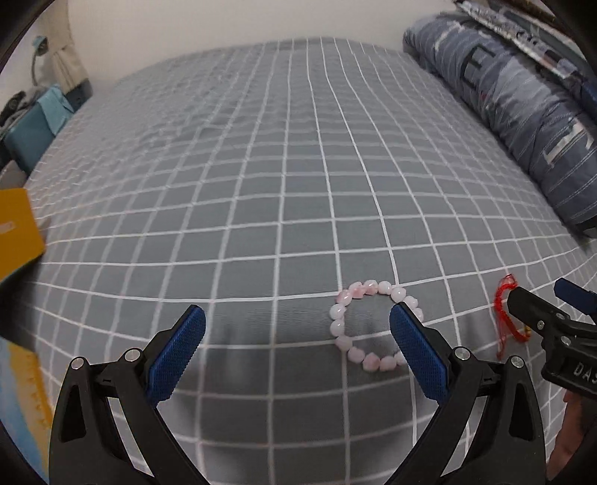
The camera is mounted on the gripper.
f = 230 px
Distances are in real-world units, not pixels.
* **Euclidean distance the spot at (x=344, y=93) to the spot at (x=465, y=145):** 28 centimeters
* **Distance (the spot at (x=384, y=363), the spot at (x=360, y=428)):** 5 centimeters
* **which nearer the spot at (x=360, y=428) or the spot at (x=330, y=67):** the spot at (x=360, y=428)
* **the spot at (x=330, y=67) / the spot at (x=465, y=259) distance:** 59 centimeters
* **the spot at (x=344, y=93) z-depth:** 42 centimeters
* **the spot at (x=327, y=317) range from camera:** 16 centimeters
